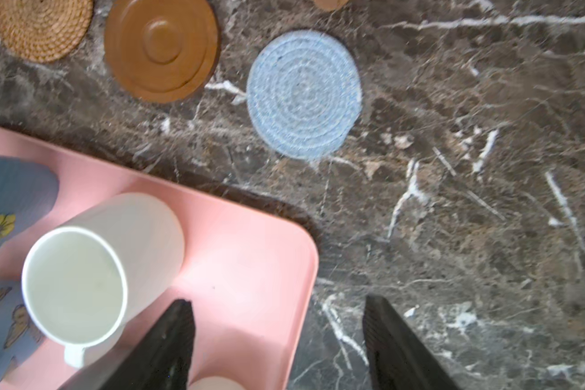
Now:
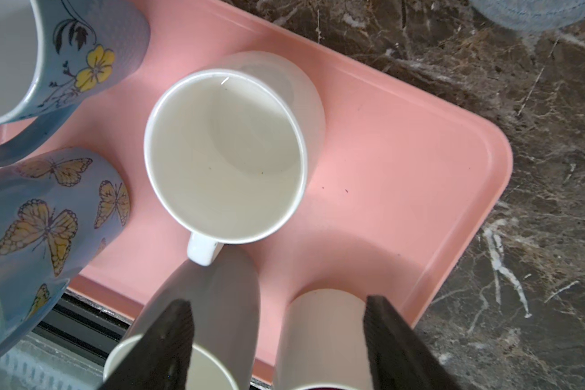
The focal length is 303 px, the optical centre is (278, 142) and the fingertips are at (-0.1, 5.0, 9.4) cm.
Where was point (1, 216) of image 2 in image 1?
out of view
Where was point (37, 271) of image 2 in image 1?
out of view
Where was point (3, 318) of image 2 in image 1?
out of view
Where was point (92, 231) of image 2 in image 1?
[1, 351]
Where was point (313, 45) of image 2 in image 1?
[169, 184]
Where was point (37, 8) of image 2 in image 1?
out of view
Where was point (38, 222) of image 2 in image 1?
out of view
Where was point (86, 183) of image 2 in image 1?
[0, 310]
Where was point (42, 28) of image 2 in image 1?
out of view
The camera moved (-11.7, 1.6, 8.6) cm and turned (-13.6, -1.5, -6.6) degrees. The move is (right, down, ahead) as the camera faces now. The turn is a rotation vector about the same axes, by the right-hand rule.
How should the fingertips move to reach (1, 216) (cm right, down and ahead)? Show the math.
Same point in image 1: out of view, so can't triangulate
Depth by eye ≈ 16.1 cm
Right of the camera ≈ -14.8 cm
Down from the camera ≈ 3.6 cm
From the fingertips = (right, down, depth) − fingertips = (-14.8, 3.6, 16.1) − (-0.1, 5.0, 9.4) = (-14.7, -1.4, 6.7) cm
Between the fingers? no
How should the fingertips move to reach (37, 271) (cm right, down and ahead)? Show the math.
Same point in image 1: out of view, so can't triangulate
Depth by eye ≈ 17.0 cm
Right of the camera ≈ -13.6 cm
Down from the camera ≈ 6.7 cm
From the fingertips = (right, down, depth) − fingertips = (-13.6, 6.7, 17.0) − (-0.1, 5.0, 9.4) = (-13.5, 1.7, 7.6) cm
Between the fingers? no
